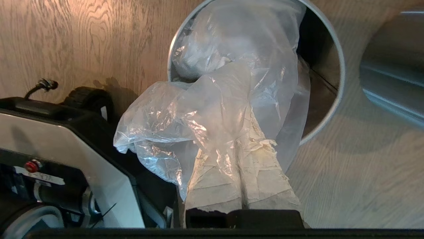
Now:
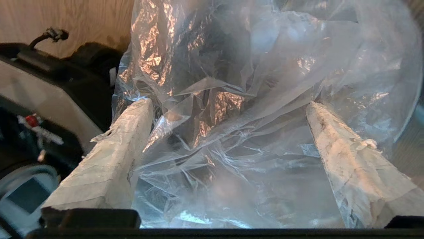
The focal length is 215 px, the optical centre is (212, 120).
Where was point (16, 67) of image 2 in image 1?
[17, 116]
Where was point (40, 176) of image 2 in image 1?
[47, 217]
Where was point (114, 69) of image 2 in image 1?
[104, 107]
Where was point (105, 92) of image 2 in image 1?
[103, 126]
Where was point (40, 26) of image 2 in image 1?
[24, 82]
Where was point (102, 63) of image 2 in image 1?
[93, 104]
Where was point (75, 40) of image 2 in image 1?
[61, 89]
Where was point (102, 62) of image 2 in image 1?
[93, 103]
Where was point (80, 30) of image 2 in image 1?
[67, 79]
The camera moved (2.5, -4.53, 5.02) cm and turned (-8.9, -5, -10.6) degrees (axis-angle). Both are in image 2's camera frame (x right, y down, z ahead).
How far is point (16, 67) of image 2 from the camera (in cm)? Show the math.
Same point in image 1: (17, 116)
Lens distortion: small
Corrected for the turn = (17, 116) rotated by (8.9, 5, 10.6) degrees = (51, 51)
Parallax in x = 51 - 16 = 35 px
Pixels from centre = 51 - 212 = -161 px
Depth = (focal length * move right - pixels from centre * move ahead) / parallax = (215 * 2.5 - (-161) * 5.02) / 35 = (537.5 - (-808.22)) / 35 = 1345.72 / 35 = 38.4 cm
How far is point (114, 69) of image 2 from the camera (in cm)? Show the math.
Same point in image 1: (104, 107)
Lens distortion: small
Corrected for the turn = (104, 107) rotated by (8.9, 5, 10.6) degrees = (131, 56)
Parallax in x = 131 - 114 = 17 px
Pixels from centre = 131 - 212 = -81 px
Depth = (focal length * move right - pixels from centre * move ahead) / parallax = (215 * 2.5 - (-81) * 5.02) / 17 = (537.5 - (-406.62)) / 17 = 944.12 / 17 = 55.5 cm
